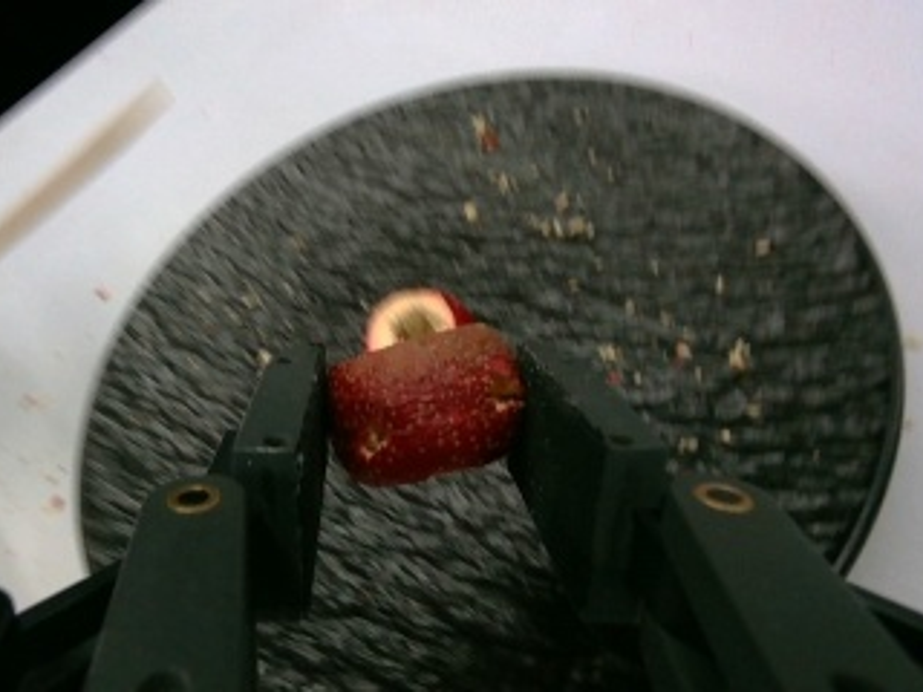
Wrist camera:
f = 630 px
Prompt: Before I do anything, I need to know how wide the fruit located at (428, 393) is.
(A) 2 centimetres
(B) 7 centimetres
(C) 13 centimetres
(D) 4 centimetres
Response: (A) 2 centimetres

Prompt: How far is the black plate located at (659, 237) to the thin wooden skewer located at (128, 122)?
(A) 105 centimetres
(B) 31 centimetres
(C) 46 centimetres
(D) 70 centimetres
Response: (B) 31 centimetres

Prompt: Give me the longest visible dimension of the fruit located at (428, 393). Report lengths in centimeters. A rough figure will do.
Response: 3 centimetres

Prompt: When you look at this photo, can you tell me which of the two, the fruit located at (428, 393) or the thin wooden skewer, is positioned farther away from the camera that took it?
(A) the thin wooden skewer
(B) the fruit
Response: (A) the thin wooden skewer

